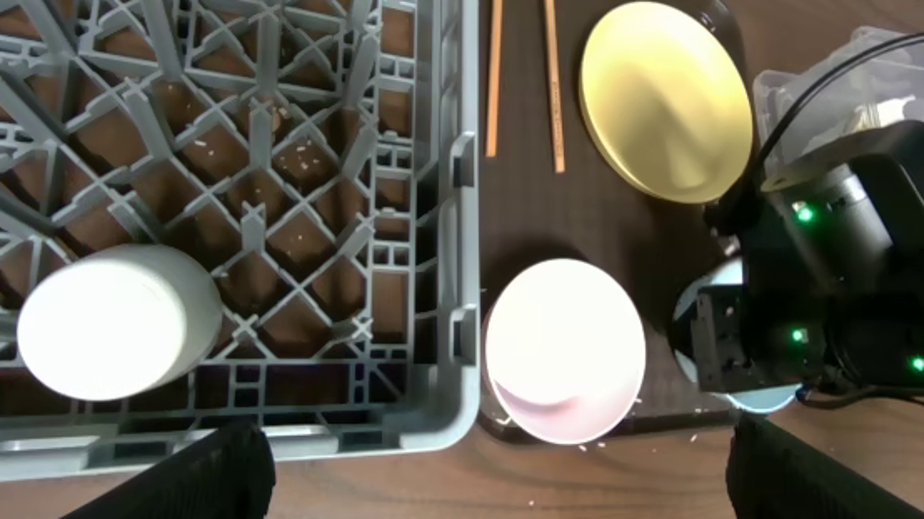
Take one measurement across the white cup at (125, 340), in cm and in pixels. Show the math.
True size: about 6.0 cm
Edge pixels: (94, 253), (144, 391)
Apparent size = sqrt((144 - 94)^2 + (391 - 253)^2) = 147 px
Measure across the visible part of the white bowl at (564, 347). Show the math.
True size: about 12.1 cm
Edge pixels: (565, 259), (565, 444)
Apparent size = 444 - 259 = 185 px
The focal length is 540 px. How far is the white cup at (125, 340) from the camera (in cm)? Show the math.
Depth = focal length * true size / apparent size = 540 * 6.0 / 147 = 22.0 cm
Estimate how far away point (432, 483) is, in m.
0.35
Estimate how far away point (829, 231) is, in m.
0.24
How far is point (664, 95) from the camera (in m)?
0.49
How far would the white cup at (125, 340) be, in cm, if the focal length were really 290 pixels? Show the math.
Depth = focal length * true size / apparent size = 290 * 6.0 / 147 = 11.8 cm
